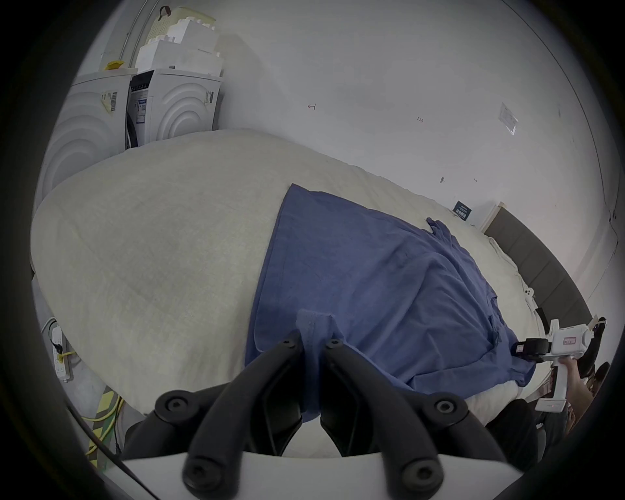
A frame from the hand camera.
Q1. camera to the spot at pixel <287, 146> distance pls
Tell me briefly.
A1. Looking through the camera, the spot at pixel <287, 146> is about 0.783 m away.

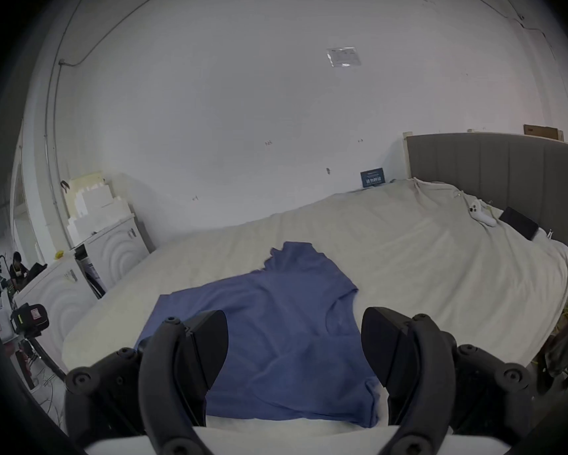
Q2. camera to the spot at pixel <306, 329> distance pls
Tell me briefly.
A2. Looking through the camera, the spot at pixel <306, 329> is about 0.345 m away.

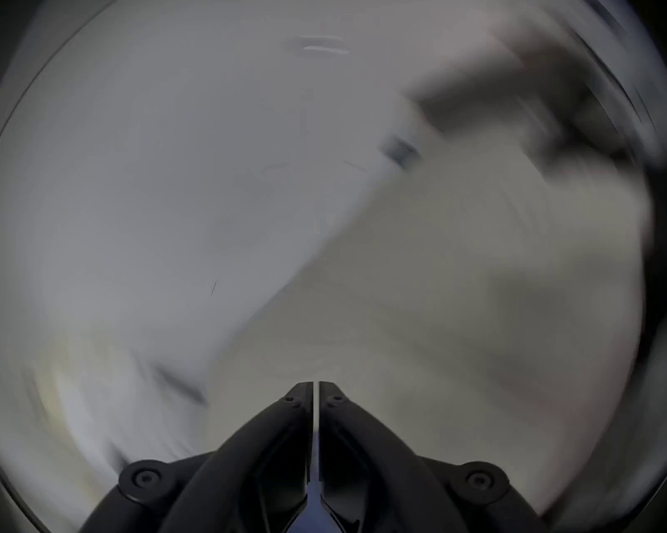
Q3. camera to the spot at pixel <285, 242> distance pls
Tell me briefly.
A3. Looking through the camera, the spot at pixel <285, 242> is about 1.133 m away.

